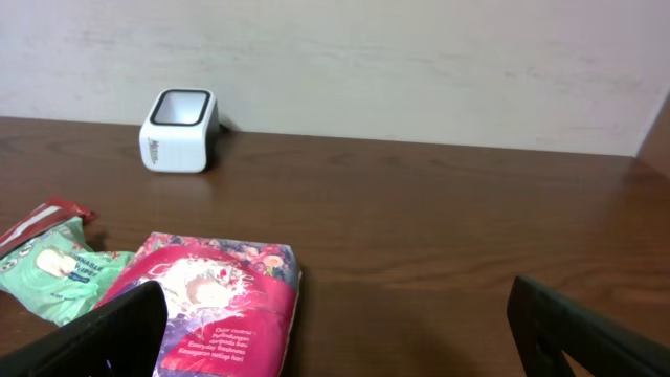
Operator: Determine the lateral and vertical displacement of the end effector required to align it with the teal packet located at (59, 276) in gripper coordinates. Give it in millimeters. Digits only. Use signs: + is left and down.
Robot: +210, +98
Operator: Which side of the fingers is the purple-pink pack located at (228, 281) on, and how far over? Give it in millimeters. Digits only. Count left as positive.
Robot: +70
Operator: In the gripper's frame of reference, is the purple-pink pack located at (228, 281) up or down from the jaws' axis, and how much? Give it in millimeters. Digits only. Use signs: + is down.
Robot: +82
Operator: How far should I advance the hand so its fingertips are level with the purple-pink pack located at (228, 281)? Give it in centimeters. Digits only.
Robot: 11.0
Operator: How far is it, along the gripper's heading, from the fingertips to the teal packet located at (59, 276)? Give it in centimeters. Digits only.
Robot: 13.2
